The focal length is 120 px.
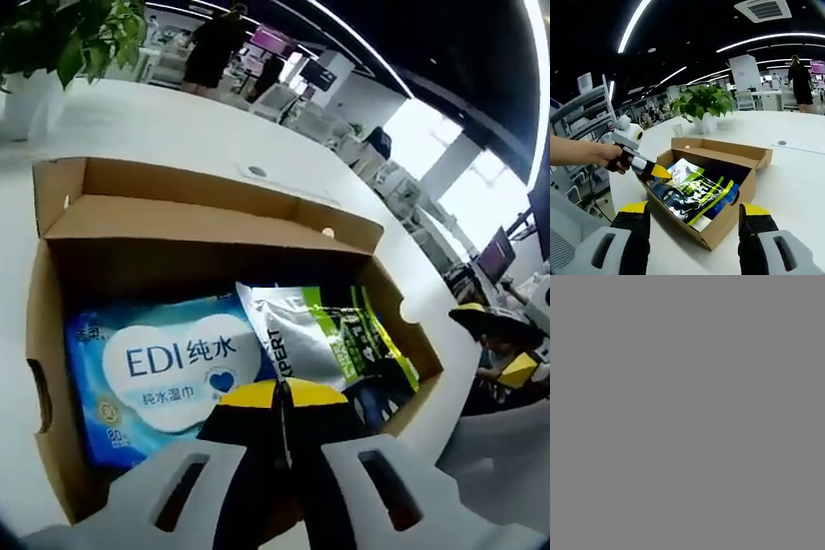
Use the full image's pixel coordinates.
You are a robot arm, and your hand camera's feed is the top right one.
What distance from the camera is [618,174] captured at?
1.883 feet

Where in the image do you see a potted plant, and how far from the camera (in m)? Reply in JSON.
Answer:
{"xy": [702, 106], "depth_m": 0.643}

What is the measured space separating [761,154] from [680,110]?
50.4 centimetres

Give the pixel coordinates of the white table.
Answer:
[814, 183]

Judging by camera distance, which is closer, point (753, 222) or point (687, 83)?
point (753, 222)

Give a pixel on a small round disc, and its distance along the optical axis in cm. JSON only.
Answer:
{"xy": [782, 142], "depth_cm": 37.9}

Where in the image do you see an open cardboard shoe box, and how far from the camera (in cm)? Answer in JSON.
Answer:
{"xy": [729, 220], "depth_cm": 15.3}

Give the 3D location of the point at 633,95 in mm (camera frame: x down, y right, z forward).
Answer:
(-2169, -2753, 5551)

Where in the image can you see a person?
(801, 77)

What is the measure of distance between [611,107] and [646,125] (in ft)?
11.68

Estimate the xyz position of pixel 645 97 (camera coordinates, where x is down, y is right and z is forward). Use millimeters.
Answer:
(-2051, -2118, 5703)

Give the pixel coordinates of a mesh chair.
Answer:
[550,235]

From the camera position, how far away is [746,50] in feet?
12.40

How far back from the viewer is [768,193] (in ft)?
0.70

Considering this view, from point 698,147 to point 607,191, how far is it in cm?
231.1

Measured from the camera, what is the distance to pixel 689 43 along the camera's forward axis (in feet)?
8.86

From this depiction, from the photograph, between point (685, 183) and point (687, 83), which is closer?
point (685, 183)

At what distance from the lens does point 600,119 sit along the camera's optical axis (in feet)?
5.70

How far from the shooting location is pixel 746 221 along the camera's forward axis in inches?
2.47

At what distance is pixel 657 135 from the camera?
1.09m

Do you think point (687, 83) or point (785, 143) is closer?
point (785, 143)

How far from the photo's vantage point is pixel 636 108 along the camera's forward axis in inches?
224.25

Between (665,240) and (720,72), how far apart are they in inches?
250.05
